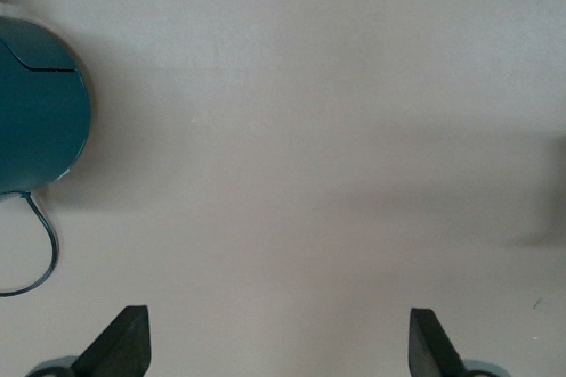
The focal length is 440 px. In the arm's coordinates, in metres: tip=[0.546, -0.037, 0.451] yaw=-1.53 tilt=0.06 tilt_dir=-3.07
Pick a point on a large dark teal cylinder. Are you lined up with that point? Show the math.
Large dark teal cylinder: pixel (13, 96)
Where the gripper would land: (299, 166)
Offset right in the image ~ -0.284 m
Offset up in the image ~ 0.100 m
Image right, in the arm's axes = (cos(yaw), sin(yaw)) = (cos(-1.53), sin(-1.53)) = (0.041, -0.999)
Image up, in the arm's axes = (-sin(yaw), cos(yaw)) = (0.999, 0.041)
Move = offset right * image right + offset up * image up = -0.284 * (0.041, -0.999) + 0.100 * (0.999, 0.041) = (0.088, 0.288) m
Goal = tip + move = (0.546, -0.037) + (0.088, 0.288) = (0.634, 0.251) m
Distance to move = sqrt(0.088**2 + 0.288**2) = 0.301 m
Lined up (within 0.02 m)? 0.301 >= 0.02, so no
